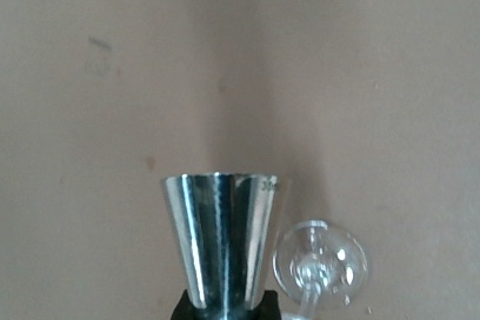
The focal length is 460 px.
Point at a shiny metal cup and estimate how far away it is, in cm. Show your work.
Pixel: (224, 213)
Opposite edges: (183, 265), (273, 244)
Size in pixels = sqrt((273 - 183)^2 + (265 - 244)^2) = 92 px
Actual size: about 2.7 cm
Depth = focal length * actual size / size in pixels = 460 * 2.7 / 92 = 13.5 cm
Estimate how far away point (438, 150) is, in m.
0.293
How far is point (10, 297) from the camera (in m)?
0.424
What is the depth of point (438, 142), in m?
0.292
